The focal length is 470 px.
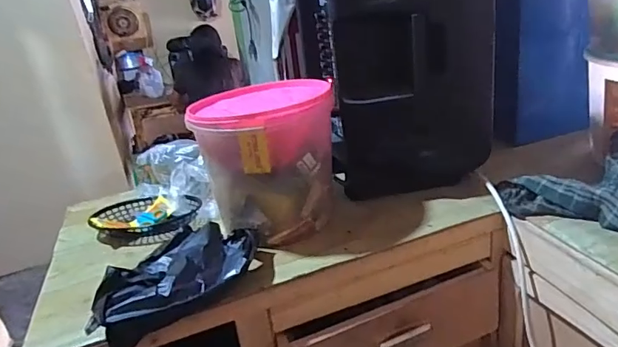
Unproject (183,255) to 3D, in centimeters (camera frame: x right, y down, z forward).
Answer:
(-19.0, 12.5, 74.5)

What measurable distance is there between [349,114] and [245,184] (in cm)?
23.7

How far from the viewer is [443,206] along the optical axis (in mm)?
888

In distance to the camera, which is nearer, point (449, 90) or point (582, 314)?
point (582, 314)

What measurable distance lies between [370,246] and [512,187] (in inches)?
11.65

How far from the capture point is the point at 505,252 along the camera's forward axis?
87.4 cm

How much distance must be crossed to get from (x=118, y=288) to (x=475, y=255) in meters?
0.594

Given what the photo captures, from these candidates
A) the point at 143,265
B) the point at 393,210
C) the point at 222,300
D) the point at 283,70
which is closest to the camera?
the point at 222,300

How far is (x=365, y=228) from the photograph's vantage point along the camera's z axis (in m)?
0.879

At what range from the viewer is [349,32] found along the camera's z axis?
2.714 feet

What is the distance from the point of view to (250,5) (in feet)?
5.107

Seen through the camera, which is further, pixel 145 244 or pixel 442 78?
pixel 145 244

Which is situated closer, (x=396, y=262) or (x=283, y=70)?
(x=396, y=262)

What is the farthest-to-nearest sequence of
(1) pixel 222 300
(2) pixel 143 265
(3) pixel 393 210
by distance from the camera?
(3) pixel 393 210
(2) pixel 143 265
(1) pixel 222 300

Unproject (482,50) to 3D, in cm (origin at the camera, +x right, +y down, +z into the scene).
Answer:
(31.8, -22.6, 83.6)

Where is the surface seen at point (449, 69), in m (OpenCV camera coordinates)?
(0.260, -0.191, 0.844)

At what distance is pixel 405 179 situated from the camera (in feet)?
3.176

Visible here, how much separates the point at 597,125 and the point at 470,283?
451mm

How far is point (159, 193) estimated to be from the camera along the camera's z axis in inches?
41.24

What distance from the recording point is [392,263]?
81.0 centimetres

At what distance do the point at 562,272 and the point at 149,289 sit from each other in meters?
0.627

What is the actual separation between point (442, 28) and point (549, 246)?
406 mm

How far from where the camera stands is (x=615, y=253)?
0.688 metres
